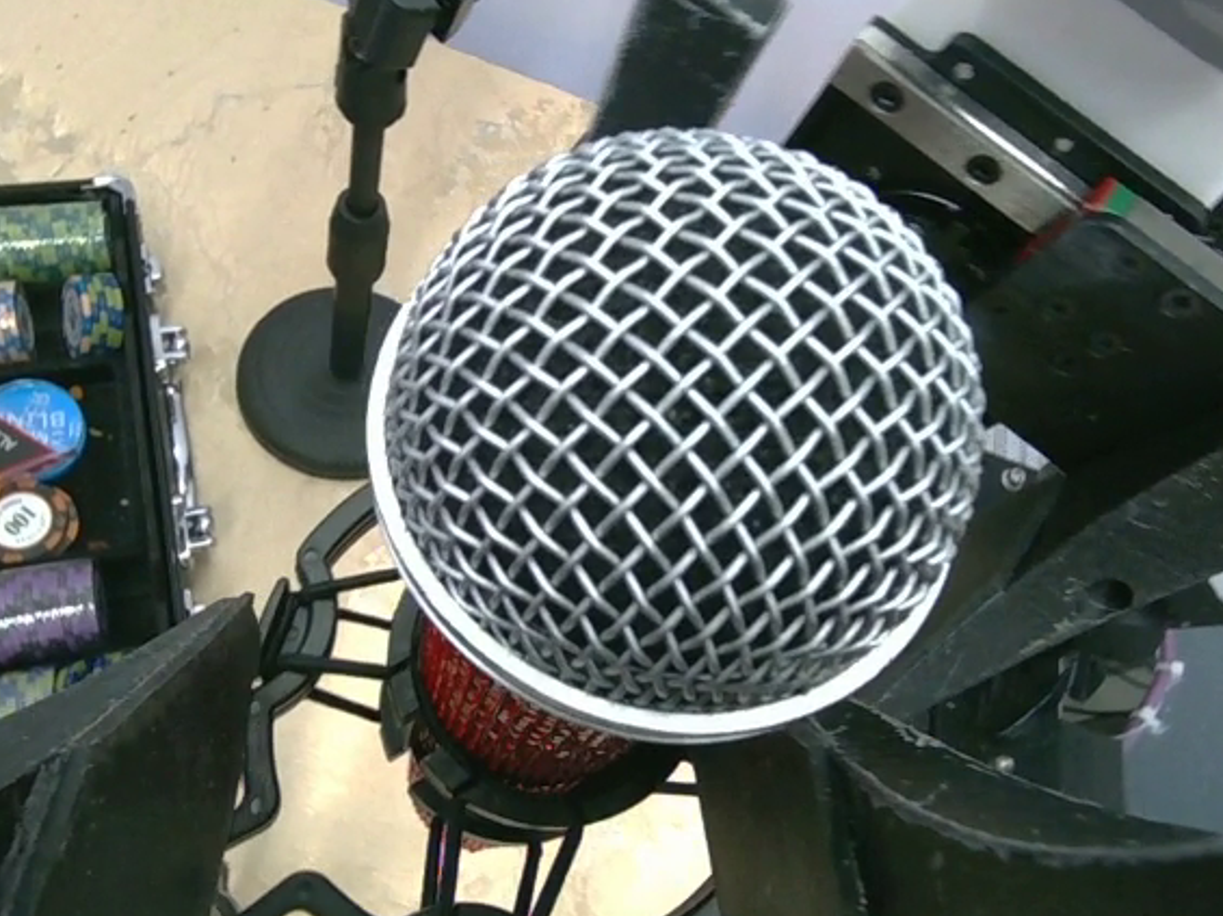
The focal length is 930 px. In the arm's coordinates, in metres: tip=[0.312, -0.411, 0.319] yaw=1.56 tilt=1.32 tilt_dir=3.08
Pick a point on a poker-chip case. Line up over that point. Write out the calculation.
Poker-chip case: at (152, 460)
Spot straight below the gripper: (466, 619)
Gap right in the picture ≈ -0.113 m
Gap up in the picture ≈ 0.149 m
Picture right, in the arm's axes = (cos(yaw), sin(yaw)) = (cos(1.56), sin(1.56)) = (0.011, 1.000)
Picture up, in the arm's axes = (-sin(yaw), cos(yaw)) = (-1.000, 0.011)
Move = gap right · picture right + gap up · picture up = -0.113 · (0.011, 1.000) + 0.149 · (-1.000, 0.011) = (-0.150, -0.111) m
Goal = tip + move = (0.312, -0.411) + (-0.150, -0.111) = (0.162, -0.522) m
Distance to move = √((-0.150)² + (-0.111)²) = 0.187 m
Lined up to begin with (within 0.02 m)? 0.187 ≥ 0.02, so no
